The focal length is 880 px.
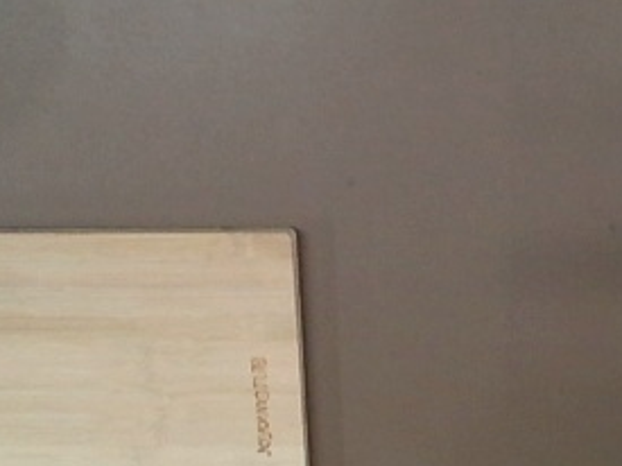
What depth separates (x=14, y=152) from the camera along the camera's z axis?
59.4cm

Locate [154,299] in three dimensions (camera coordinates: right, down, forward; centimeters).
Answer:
(-9.9, 4.3, 58.5)

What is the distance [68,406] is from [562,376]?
0.331 meters

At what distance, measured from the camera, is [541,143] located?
0.532m

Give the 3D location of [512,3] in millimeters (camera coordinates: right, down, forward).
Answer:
(122, -138, 516)

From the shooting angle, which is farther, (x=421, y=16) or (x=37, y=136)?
(x=37, y=136)

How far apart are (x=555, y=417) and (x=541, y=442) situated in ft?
0.066

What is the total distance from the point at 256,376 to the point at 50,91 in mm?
225

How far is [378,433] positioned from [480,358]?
0.287 feet

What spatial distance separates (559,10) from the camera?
51.2 centimetres

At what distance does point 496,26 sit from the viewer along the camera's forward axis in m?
0.521

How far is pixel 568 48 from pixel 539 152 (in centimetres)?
6.6

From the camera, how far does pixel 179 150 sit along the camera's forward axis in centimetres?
57.3

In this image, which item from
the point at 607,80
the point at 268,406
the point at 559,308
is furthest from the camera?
the point at 268,406

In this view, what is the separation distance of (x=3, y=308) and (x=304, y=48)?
10.34 inches

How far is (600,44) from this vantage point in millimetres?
512

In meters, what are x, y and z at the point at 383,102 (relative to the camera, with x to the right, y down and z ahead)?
(0.046, -0.081, 0.544)

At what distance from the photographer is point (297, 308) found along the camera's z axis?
57.2cm

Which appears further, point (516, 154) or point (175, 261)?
point (175, 261)

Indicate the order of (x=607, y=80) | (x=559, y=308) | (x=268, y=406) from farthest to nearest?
(x=268, y=406) → (x=559, y=308) → (x=607, y=80)

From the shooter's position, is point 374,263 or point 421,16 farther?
point 374,263

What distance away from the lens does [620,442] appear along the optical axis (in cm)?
56.7

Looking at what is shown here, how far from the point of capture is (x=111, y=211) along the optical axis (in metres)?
0.591
